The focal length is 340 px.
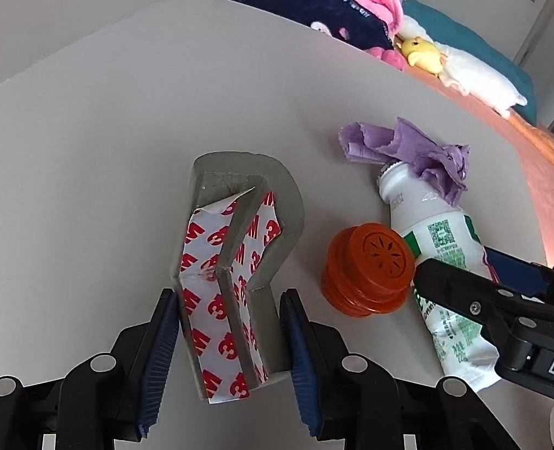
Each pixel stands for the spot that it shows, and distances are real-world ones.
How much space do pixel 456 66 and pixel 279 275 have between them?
1.602 meters

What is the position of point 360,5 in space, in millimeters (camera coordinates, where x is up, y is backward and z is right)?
(367, -468, 154)

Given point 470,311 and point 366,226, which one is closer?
point 470,311

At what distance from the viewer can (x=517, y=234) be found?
0.257 m

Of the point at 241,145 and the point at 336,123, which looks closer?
the point at 241,145

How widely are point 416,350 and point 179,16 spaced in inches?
14.89

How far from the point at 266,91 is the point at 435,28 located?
171.6cm

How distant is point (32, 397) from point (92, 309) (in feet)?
0.211

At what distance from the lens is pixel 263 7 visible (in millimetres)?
465

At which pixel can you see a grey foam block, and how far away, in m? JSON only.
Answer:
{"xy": [246, 260], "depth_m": 0.097}

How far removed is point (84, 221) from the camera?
5.63 inches

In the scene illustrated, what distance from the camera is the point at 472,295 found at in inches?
4.59

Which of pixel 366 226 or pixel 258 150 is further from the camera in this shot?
pixel 258 150

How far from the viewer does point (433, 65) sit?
1244 millimetres

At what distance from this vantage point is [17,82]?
184 mm

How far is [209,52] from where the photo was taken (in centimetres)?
27.0

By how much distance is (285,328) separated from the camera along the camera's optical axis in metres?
0.106

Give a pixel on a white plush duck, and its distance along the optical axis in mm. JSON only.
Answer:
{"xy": [475, 75], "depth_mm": 1278}

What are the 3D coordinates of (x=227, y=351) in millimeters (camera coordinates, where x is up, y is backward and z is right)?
(-39, -99, -15)
